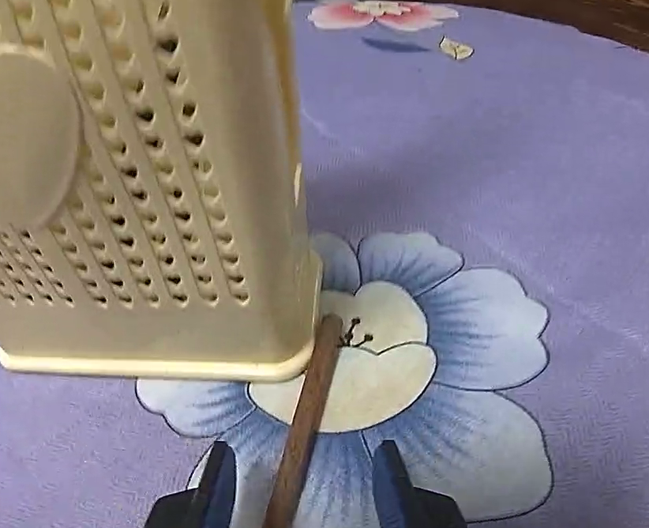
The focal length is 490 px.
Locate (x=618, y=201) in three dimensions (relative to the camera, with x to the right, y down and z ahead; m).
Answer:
(0.147, -0.036, 0.210)

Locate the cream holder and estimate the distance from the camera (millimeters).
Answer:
[82, 135], 94 millimeters

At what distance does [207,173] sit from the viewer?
4.03 inches

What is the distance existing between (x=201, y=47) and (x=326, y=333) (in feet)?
0.349

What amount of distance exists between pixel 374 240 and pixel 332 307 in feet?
0.130

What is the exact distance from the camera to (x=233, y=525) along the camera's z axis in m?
0.120

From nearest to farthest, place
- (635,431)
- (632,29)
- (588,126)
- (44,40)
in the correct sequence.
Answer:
(44,40)
(635,431)
(588,126)
(632,29)

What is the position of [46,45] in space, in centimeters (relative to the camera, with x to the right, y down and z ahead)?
(-5.3, -4.5, 7.7)

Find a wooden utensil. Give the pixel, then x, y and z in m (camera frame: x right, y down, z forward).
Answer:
(279, 514), at (-0.012, 0.068, 0.120)

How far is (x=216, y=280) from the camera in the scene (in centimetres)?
12.7

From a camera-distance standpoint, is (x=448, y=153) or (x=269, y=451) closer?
(x=269, y=451)

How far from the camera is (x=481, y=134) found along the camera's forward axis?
262mm

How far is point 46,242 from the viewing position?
0.384ft

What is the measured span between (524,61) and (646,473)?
0.336m

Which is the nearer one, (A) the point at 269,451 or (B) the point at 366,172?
(A) the point at 269,451

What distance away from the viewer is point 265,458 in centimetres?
13.6

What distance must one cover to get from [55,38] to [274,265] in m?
0.077

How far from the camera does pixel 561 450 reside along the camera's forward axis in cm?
12.7

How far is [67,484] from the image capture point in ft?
0.426
